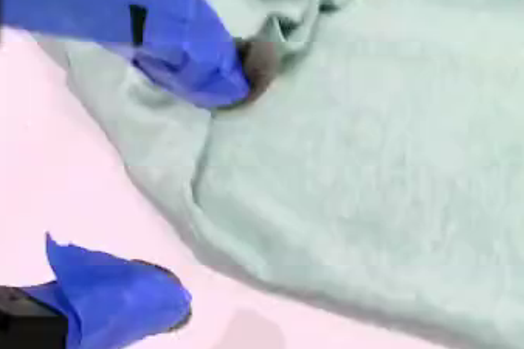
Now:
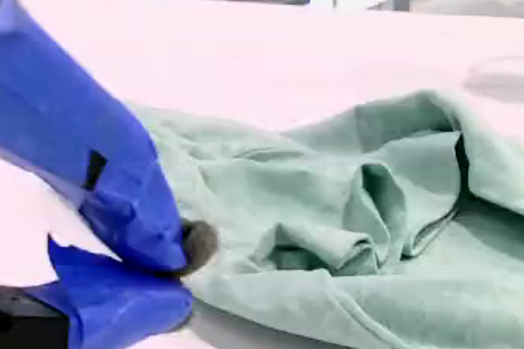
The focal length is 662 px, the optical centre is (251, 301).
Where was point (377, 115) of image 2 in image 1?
out of view
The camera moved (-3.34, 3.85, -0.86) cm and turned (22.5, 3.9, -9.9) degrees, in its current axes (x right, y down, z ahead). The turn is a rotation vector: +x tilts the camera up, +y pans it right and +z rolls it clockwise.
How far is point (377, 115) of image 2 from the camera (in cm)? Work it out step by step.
In image 1: out of view, so can't triangulate
Estimated depth ≈ 23.2 cm
